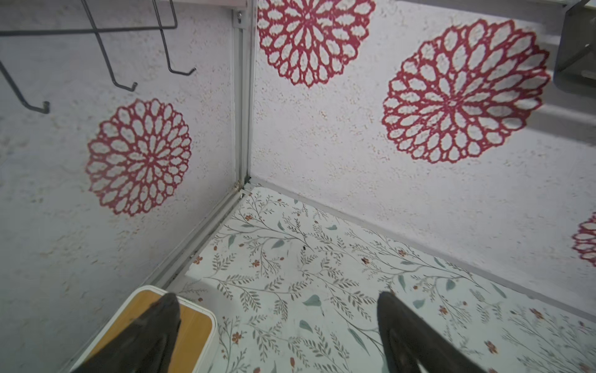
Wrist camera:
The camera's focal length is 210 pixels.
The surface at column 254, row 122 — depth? Close to 51.7 centimetres.
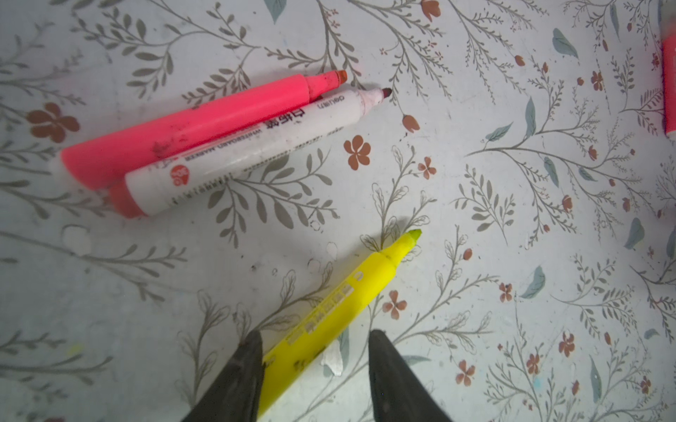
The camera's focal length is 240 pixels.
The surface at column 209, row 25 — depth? Close to 10.9 centimetres.
